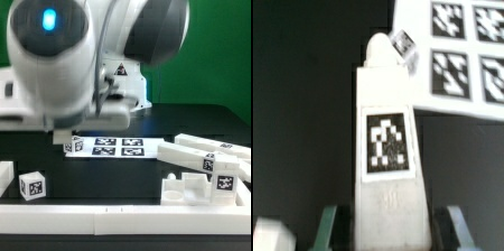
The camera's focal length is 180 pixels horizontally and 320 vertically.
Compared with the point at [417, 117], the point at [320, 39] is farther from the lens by 0.051 m.
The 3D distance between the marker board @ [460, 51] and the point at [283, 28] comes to 0.252 m.
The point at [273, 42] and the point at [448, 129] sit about 0.246 m from each other.
